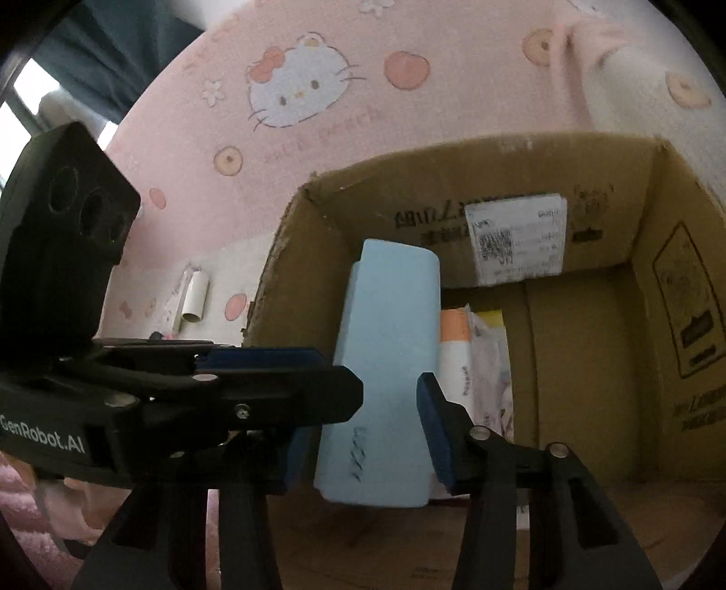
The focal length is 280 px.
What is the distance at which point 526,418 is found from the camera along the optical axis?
212 mm

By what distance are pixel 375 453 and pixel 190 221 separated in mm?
638

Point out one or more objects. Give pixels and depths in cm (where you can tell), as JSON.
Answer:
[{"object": "bright window", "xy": [27, 91]}, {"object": "pink-and-white cartoon-cat bedspread", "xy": [291, 150], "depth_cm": 40.5}, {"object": "dark curtain", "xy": [114, 50]}]

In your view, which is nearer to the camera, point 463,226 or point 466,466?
point 466,466

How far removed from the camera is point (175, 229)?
560mm

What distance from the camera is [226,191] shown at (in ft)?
1.548

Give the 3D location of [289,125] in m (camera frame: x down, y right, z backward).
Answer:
(-0.293, -0.123, -0.374)

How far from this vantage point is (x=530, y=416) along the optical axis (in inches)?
8.31

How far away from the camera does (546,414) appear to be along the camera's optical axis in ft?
0.671

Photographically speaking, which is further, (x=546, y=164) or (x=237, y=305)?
(x=237, y=305)

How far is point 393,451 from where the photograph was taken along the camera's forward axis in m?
0.132

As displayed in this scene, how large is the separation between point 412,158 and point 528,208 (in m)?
0.091

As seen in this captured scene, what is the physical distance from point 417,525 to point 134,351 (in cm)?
19.2

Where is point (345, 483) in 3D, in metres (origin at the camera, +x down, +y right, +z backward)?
(0.093, -0.011, -0.127)

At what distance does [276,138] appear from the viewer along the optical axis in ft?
1.282

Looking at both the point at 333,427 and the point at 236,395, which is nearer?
the point at 236,395

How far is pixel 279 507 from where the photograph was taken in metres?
0.126

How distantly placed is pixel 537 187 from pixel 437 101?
26.9cm
